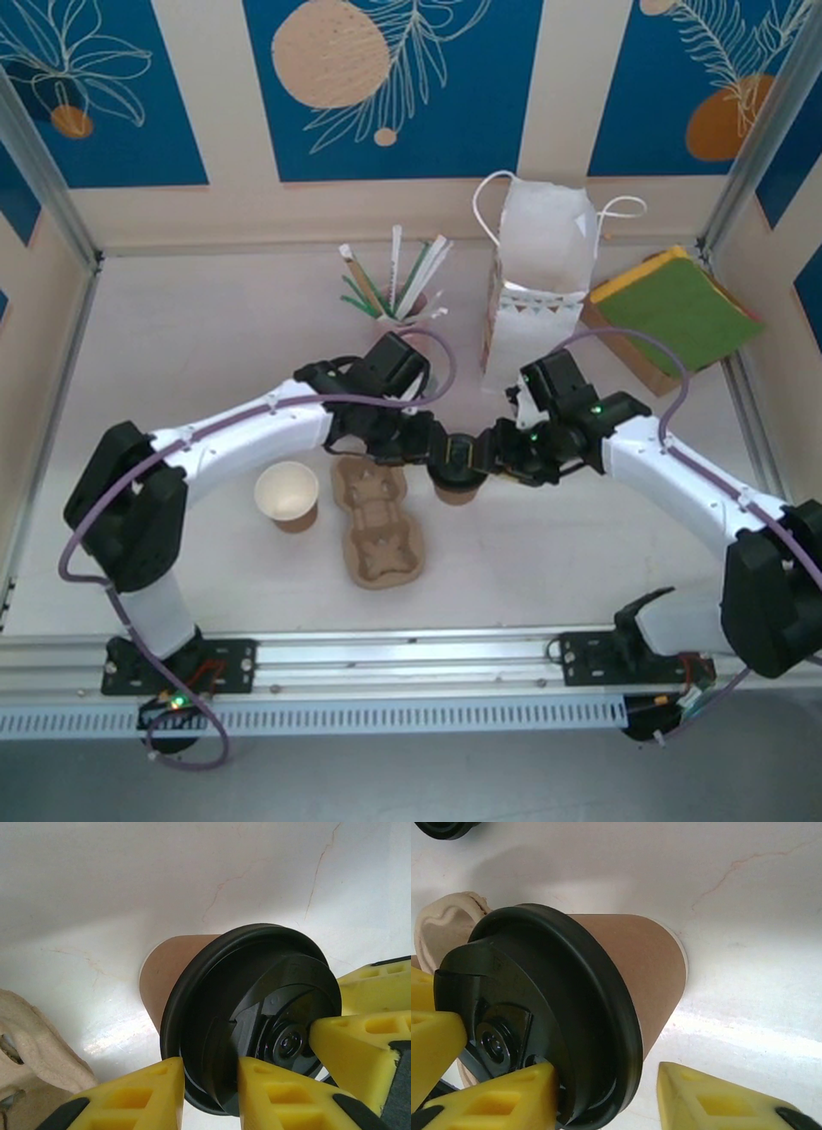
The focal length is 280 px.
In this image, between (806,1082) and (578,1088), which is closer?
(578,1088)

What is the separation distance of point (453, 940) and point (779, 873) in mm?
243

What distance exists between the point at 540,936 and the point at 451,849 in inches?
9.20

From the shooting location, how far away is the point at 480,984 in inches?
3.66

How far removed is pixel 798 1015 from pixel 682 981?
0.192ft

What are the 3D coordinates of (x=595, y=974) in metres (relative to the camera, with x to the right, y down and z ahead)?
(-0.006, -0.001, 0.080)

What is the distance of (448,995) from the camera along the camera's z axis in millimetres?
105

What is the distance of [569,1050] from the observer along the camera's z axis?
0.077 meters

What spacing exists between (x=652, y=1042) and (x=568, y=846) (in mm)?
140

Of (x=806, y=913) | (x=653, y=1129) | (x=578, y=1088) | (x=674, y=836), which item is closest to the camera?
(x=578, y=1088)

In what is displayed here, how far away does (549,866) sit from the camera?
199 millimetres

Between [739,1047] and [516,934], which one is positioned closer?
[516,934]

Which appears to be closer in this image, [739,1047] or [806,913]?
[806,913]

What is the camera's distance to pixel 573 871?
19.0cm

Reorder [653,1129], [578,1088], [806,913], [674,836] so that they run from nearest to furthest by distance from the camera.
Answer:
[578,1088] < [806,913] < [674,836] < [653,1129]

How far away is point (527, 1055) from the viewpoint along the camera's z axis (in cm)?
9.0

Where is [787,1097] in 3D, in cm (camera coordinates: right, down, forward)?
(9.3, 6.6, 15.6)

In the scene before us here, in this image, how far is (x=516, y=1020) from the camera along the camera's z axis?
3.39 inches

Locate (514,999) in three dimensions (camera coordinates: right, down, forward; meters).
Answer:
(-0.031, 0.007, 0.084)

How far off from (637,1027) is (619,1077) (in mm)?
17

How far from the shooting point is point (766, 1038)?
0.503 feet

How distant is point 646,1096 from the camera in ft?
0.685
